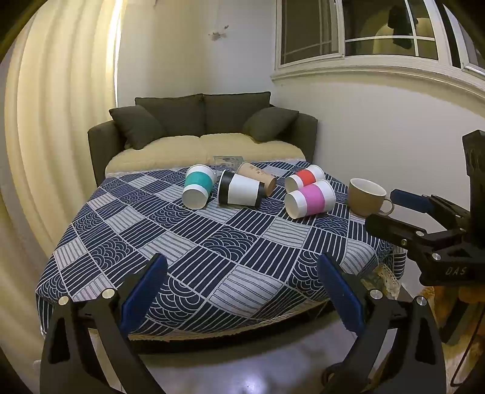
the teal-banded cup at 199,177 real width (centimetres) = 5.9
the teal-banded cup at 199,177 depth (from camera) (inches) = 15.6
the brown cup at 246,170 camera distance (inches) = 17.6
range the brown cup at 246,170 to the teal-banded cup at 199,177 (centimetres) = 11.6
